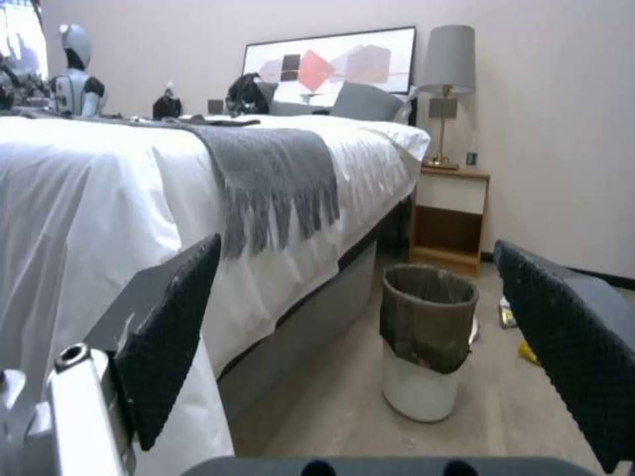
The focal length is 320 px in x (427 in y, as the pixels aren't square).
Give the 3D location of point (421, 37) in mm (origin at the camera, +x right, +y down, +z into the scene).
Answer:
(643, -934, 1976)

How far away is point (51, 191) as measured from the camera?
432mm

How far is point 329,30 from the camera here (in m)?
2.231

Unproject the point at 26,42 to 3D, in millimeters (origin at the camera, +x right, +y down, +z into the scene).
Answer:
(-2739, -1391, 3012)

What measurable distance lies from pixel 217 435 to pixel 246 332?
213mm

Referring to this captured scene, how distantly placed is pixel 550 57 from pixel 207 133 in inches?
77.40

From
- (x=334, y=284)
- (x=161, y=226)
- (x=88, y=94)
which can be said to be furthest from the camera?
(x=88, y=94)

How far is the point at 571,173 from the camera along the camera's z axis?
1.760 m

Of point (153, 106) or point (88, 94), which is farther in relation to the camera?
point (153, 106)

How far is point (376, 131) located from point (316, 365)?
36.07 inches

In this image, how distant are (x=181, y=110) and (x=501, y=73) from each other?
8.296ft

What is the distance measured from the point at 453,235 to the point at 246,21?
193.5cm

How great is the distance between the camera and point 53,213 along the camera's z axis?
42.5 centimetres

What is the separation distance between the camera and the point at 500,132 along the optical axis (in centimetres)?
186.8

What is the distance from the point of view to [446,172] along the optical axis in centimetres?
172.6

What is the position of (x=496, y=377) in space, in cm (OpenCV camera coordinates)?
(56.5, 32.5, 101.0)

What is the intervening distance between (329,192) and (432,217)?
133.9 centimetres

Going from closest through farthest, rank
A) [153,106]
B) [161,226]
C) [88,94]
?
[161,226]
[88,94]
[153,106]

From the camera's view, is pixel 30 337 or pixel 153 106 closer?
pixel 30 337

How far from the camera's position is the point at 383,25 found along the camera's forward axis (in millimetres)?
2067

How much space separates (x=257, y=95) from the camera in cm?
194.7

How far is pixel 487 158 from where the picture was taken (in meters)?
1.918

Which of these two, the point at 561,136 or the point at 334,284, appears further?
the point at 561,136
